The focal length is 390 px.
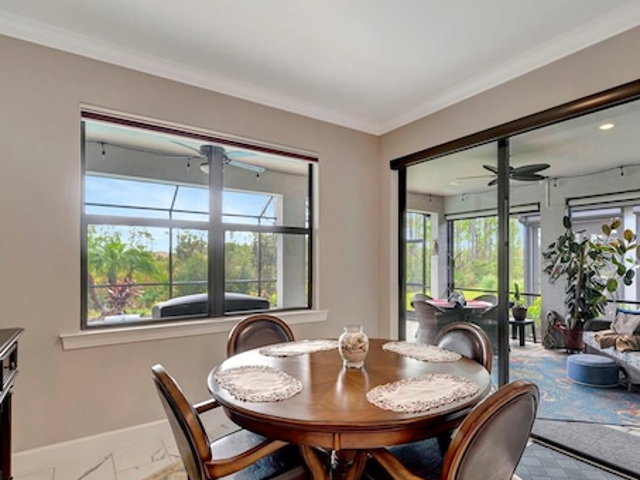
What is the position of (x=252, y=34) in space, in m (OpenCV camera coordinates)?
(-0.40, -1.28, 2.53)

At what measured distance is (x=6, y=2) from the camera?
2.39 m

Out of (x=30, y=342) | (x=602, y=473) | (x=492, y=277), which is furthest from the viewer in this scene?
(x=492, y=277)

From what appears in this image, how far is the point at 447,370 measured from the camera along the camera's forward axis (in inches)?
69.8

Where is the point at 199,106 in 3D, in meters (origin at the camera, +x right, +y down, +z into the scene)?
(-0.89, -1.01, 3.12)

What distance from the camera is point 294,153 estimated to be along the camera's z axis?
11.7 feet

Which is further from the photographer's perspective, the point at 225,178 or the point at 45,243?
the point at 225,178

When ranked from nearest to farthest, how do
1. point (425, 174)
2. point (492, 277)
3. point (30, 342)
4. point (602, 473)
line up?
point (602, 473), point (30, 342), point (492, 277), point (425, 174)

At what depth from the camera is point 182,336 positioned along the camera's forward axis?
3002mm

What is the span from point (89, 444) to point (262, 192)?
86.5 inches

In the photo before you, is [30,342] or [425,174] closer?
[30,342]

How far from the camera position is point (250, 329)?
2.61 metres

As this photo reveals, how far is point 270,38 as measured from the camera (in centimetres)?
257

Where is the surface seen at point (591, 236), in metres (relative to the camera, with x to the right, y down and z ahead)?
(1.88, -0.03, 2.49)

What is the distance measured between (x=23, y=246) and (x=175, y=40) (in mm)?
1574

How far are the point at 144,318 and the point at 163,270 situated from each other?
37 centimetres

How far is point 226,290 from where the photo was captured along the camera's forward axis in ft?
10.8

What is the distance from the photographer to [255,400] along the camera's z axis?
1460mm

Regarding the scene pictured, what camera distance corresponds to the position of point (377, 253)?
3989 millimetres

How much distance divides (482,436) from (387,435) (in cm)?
32

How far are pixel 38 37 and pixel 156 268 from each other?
159 cm

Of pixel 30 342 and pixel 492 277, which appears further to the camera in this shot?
pixel 492 277

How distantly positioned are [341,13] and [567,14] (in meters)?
1.30
